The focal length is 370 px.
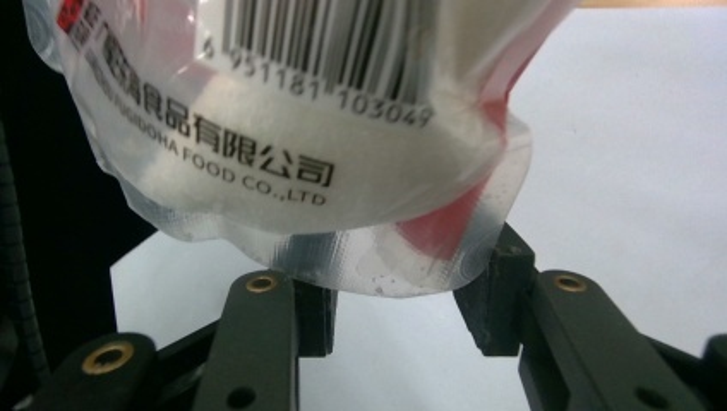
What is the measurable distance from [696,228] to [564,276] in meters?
0.156

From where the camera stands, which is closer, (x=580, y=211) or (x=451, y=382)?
(x=451, y=382)

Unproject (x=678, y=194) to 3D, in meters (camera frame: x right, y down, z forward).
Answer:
(0.162, -0.006, 0.190)

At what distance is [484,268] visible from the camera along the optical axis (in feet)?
0.252

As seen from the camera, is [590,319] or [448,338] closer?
[590,319]

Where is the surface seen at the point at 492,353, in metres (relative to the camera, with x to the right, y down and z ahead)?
(0.029, 0.033, 0.081)

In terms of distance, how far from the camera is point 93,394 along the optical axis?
5.1cm

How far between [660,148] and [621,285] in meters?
0.097

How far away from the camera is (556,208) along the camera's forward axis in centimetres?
21.4

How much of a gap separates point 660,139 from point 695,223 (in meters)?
0.064

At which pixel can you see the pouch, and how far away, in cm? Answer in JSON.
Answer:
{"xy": [283, 129], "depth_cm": 4.8}

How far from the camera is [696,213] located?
0.589 ft

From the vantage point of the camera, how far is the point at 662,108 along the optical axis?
0.758 feet

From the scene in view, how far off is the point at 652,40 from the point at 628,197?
0.537 ft

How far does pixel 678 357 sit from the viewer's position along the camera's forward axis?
61 millimetres

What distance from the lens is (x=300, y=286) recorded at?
7.6 centimetres

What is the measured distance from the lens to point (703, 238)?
0.558 feet

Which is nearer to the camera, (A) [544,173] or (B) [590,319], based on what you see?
(B) [590,319]
